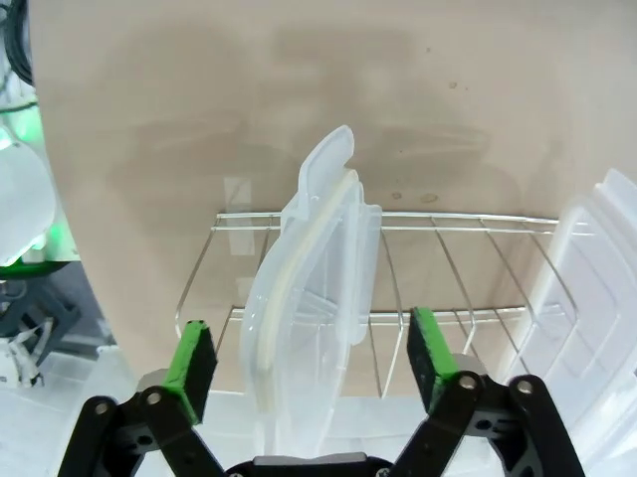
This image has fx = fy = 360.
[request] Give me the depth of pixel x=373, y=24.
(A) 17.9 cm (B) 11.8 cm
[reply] A
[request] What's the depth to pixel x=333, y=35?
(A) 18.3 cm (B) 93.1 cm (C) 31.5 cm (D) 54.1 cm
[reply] A
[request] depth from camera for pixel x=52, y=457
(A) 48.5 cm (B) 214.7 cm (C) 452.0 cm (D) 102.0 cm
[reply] D
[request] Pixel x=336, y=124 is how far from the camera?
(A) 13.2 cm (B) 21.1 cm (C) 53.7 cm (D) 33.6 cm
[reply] B
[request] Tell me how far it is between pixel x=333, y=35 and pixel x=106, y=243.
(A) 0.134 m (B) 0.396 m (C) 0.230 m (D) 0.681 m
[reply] C
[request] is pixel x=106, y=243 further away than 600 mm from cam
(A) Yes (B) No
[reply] B
